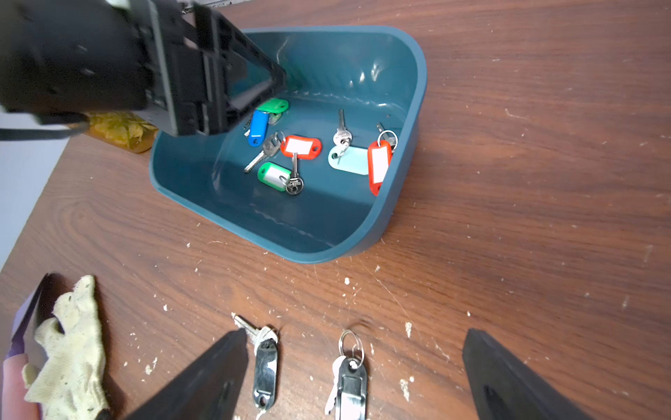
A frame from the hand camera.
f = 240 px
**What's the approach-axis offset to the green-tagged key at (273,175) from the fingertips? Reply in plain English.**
The gripper's remaining advance to be level with the green-tagged key at (273,175) is 0.178 m.

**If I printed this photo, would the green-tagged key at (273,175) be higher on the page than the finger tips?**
Yes.

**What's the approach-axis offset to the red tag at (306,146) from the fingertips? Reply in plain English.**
The gripper's remaining advance to be level with the red tag at (306,146) is 0.187 m.

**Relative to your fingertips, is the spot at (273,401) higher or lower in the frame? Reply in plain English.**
The spot at (273,401) is lower in the frame.

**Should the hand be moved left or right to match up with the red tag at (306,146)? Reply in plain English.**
In the photo, the red tag at (306,146) is found to the left of the gripper.

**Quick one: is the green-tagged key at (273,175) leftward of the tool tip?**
yes

